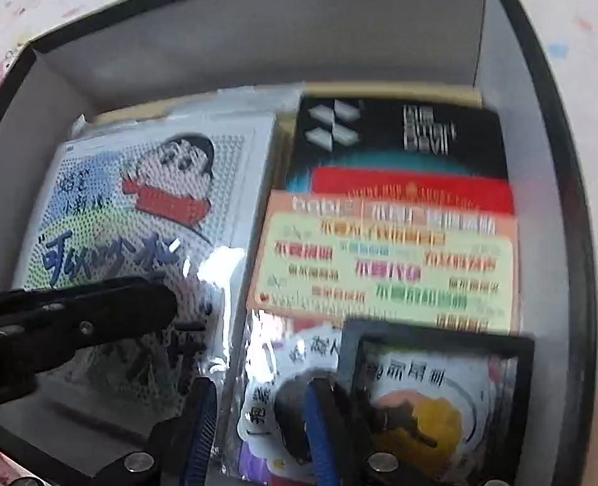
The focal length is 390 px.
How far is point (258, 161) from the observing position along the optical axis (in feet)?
0.611

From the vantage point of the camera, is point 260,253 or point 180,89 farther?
point 180,89

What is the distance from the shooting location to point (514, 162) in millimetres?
151

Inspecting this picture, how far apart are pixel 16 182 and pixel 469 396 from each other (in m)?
0.283

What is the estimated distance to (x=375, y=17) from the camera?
19.2 cm

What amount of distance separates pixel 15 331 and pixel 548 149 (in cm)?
17.1

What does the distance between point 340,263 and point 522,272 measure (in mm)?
75

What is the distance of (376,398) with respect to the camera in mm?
130

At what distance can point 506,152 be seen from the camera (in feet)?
0.530

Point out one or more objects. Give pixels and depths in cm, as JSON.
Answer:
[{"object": "black-rimmed grey-lined cardboard box", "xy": [575, 236], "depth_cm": 9.0}, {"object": "black flat Smart Devil carton", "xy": [398, 129], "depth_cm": 17.5}, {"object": "red card", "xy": [411, 185], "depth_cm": 16.3}]

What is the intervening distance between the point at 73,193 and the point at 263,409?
17.9 cm

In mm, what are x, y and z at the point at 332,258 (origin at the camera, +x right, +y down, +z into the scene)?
(14, 6, 157)

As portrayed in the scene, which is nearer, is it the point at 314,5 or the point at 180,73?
the point at 314,5

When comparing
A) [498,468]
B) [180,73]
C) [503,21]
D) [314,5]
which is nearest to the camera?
[498,468]

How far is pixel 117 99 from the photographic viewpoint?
0.890 feet

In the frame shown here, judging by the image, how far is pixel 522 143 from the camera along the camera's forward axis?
0.137 m

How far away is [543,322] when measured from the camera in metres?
0.109

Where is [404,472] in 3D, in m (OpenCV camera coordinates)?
(0.023, 0.047, 0.070)
